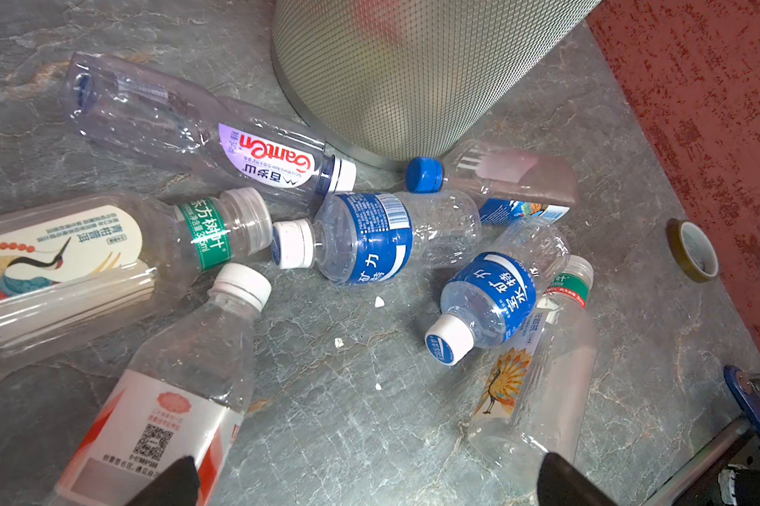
If the aim is to nudge the white-capped bottle @ x=0, y=291 so it ends up nearer the blue-labelled bottle @ x=369, y=234, should the gripper contact the white-capped bottle @ x=0, y=291 on its left or right side from the camera's perspective?
=> Left.
If this photo were flipped horizontally, which side would the white-capped bottle @ x=0, y=291 be on, left or right?
=> Right.
With +z pointing forward from the camera, does the blue-labelled bottle @ x=369, y=234 have the lesser z coordinate compared with the white-capped bottle @ x=0, y=291?
=> No.
With +z pointing forward from the camera, does the white-capped bottle @ x=0, y=291 have the lesser z coordinate compared with the blue-labelled bottle @ x=369, y=234?
=> Yes.
